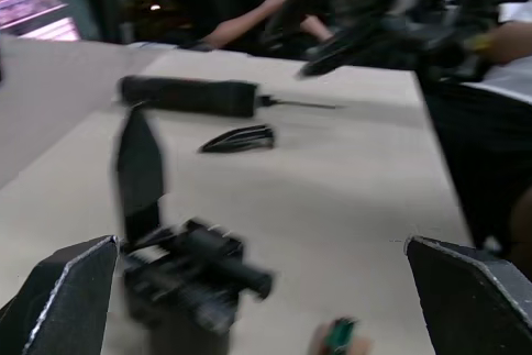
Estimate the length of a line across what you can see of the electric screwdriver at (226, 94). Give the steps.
Real span ~ 4.0 cm
Opposite edges: (225, 115), (228, 80)
Span in pixels = sqrt((228 - 225)**2 + (115 - 80)**2) = 35 px
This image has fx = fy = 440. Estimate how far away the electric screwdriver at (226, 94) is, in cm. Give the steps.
Distance = focal length * real span / span in pixels = 440 * 4.0 / 35 = 50.3 cm
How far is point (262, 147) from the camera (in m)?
0.442
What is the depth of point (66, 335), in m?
0.072
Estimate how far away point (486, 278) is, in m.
0.073
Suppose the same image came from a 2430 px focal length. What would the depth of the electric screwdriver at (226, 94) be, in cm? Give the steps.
Distance = focal length * real span / span in pixels = 2430 * 4.0 / 35 = 277.7 cm
